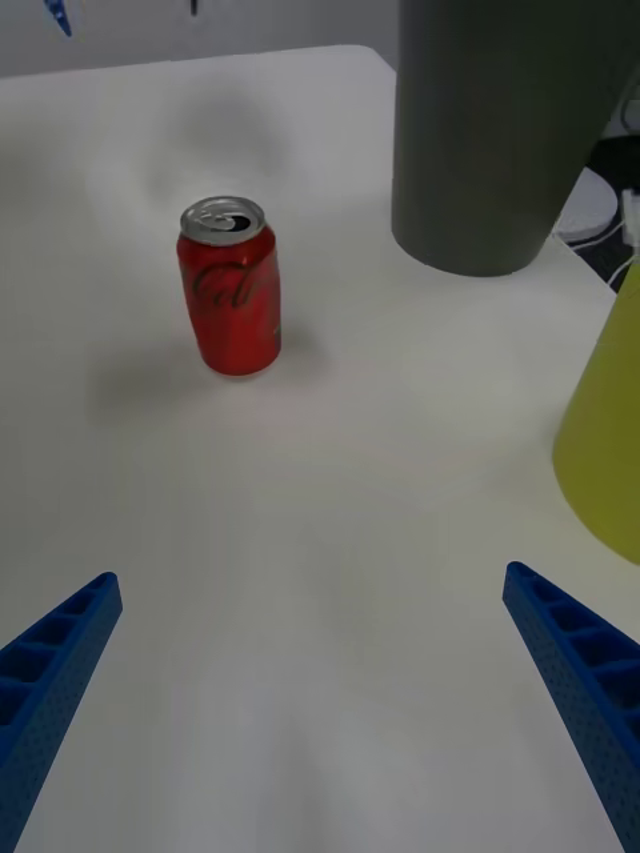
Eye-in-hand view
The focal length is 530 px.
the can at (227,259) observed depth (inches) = 13.0
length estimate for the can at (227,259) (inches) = 5.2
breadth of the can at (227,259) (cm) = 6.8
